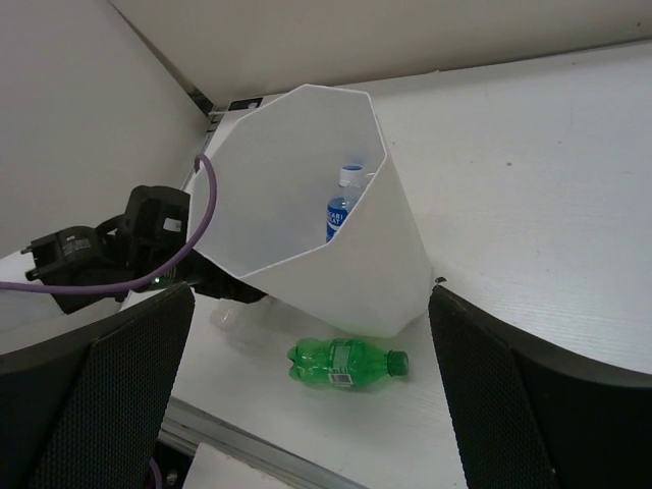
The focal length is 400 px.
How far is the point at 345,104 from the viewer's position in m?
0.390

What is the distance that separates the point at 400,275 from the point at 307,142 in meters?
0.185

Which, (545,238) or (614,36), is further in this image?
(614,36)

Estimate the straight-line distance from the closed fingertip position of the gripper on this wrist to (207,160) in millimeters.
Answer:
316

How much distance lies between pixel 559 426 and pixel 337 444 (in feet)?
1.646

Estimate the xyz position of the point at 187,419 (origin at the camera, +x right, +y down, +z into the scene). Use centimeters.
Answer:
(-22.4, 27.2, 64.0)

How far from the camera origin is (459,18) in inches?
25.95

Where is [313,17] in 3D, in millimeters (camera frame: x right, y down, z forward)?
(-24, -435, 739)

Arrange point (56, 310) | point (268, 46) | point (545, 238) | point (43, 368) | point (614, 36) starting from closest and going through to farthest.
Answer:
point (43, 368)
point (56, 310)
point (545, 238)
point (614, 36)
point (268, 46)

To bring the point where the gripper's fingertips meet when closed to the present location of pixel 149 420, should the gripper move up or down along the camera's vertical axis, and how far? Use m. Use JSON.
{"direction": "down", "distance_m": 0.033}

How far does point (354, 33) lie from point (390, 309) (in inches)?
21.78

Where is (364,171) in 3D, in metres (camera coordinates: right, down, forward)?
(0.043, -0.091, 0.458)

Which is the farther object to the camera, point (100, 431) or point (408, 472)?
point (408, 472)

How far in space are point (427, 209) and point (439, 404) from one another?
0.287 metres

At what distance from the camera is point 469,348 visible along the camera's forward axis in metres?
0.109

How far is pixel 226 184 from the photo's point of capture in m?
0.450

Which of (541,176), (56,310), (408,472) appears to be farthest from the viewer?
(541,176)

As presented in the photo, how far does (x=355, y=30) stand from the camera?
73.8cm

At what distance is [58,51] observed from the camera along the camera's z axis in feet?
2.519

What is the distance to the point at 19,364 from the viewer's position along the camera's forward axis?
0.248 ft

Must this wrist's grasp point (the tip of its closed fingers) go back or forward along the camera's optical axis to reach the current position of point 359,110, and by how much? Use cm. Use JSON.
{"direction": "forward", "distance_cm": 23.4}

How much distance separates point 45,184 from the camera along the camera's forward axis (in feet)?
2.536

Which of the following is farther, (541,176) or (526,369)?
(541,176)

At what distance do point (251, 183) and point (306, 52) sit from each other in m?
0.484

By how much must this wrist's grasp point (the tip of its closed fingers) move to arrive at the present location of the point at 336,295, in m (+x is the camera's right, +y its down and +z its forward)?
(0.016, 0.026, 0.231)

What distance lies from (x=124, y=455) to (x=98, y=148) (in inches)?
35.96

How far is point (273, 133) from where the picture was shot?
1.477ft
